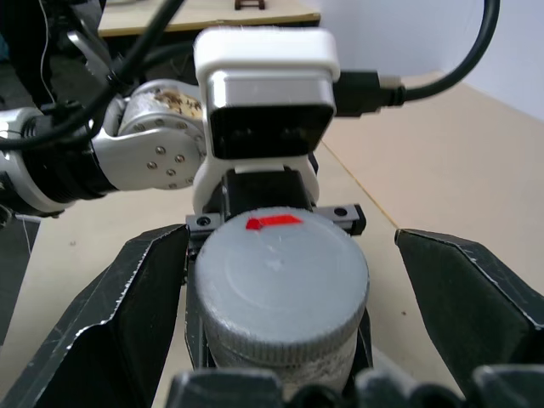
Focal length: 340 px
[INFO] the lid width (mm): 45
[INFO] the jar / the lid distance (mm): 21
